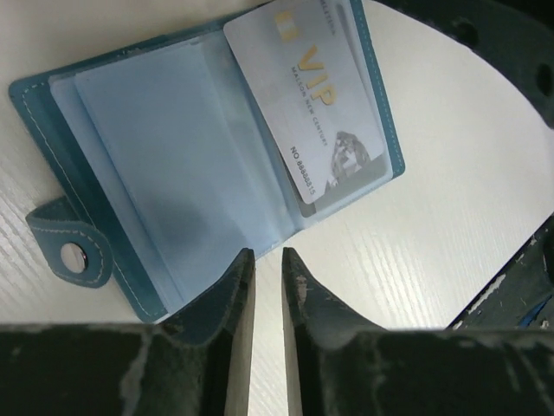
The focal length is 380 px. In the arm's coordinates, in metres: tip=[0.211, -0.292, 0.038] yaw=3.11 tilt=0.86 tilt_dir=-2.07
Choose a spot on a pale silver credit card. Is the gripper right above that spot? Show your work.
Pale silver credit card: at (288, 42)
Where the gripper would land: (237, 241)
Offset right in the image ~ 0.020 m
Offset up in the image ~ 0.088 m
Image right, in the arm's axes = (cos(yaw), sin(yaw)) = (cos(3.11), sin(3.11)) = (-1.000, 0.032)
Image up, in the arm's axes = (-sin(yaw), cos(yaw)) = (-0.032, -1.000)
Move = offset right * image right + offset up * image up = 0.020 * (-1.000, 0.032) + 0.088 * (-0.032, -1.000) = (-0.023, -0.087) m
Target = tip + move = (0.211, -0.292) + (-0.023, -0.087) = (0.188, -0.379) m
Distance to move = sqrt((-0.023)**2 + (-0.087)**2) = 0.090 m
Lined up (within 0.02 m)? 0.090 >= 0.02, so no
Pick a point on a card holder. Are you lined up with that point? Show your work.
Card holder: at (143, 117)
Where the gripper would land: (237, 241)
Offset right in the image ~ -0.042 m
Offset up in the image ~ 0.054 m
Image right, in the arm's axes = (cos(yaw), sin(yaw)) = (cos(3.11), sin(3.11)) = (-1.000, 0.032)
Image up, in the arm's axes = (-sin(yaw), cos(yaw)) = (-0.032, -1.000)
Move = offset right * image right + offset up * image up = -0.042 * (-1.000, 0.032) + 0.054 * (-0.032, -1.000) = (0.040, -0.055) m
Target = tip + move = (0.211, -0.292) + (0.040, -0.055) = (0.251, -0.347) m
Distance to move = sqrt(0.040**2 + (-0.055)**2) = 0.068 m
Lined up (within 0.02 m)? 0.068 >= 0.02, so no
